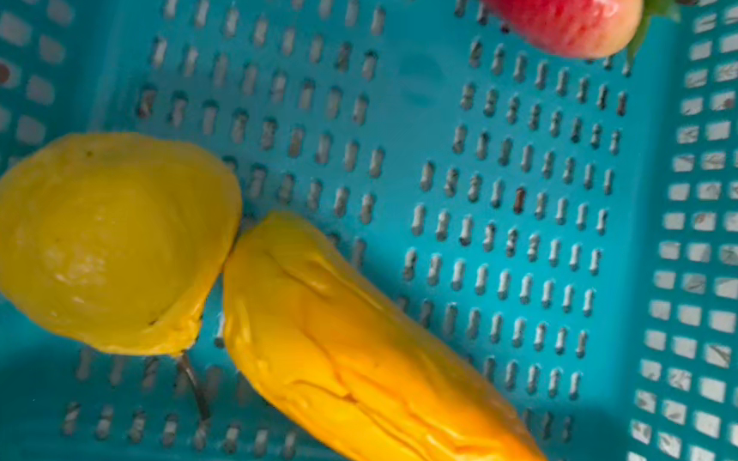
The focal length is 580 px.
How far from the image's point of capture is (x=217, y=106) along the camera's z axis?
0.664 feet

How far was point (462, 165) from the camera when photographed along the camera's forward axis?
20.8 cm

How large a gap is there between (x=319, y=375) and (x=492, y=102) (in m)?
0.11

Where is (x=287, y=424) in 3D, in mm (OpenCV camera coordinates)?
(-24, 60, 203)

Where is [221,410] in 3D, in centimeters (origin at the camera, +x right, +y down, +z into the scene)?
(-4.4, 5.4, 20.1)

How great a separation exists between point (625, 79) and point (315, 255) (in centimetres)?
14.0

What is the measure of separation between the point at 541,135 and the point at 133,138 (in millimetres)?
133

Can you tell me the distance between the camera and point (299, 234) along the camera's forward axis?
17.5 cm

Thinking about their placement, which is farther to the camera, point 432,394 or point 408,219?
point 408,219

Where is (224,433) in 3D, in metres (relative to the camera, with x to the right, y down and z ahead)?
(-0.043, 0.061, 0.201)

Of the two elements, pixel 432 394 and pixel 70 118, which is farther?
pixel 70 118

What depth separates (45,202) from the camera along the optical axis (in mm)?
151

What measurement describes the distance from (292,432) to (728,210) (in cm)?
16.3

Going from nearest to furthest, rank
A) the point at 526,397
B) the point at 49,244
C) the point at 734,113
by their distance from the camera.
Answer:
the point at 49,244, the point at 734,113, the point at 526,397

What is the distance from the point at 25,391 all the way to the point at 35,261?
6.1 centimetres

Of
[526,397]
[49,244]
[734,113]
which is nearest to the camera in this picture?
[49,244]

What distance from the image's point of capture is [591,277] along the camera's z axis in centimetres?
21.3

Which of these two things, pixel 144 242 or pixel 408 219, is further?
pixel 408 219

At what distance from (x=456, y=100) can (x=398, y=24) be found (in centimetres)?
3.2

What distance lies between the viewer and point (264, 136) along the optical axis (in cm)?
20.6

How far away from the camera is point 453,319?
0.21 m

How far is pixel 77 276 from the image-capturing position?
0.489 ft

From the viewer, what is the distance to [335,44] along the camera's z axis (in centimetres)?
20.5
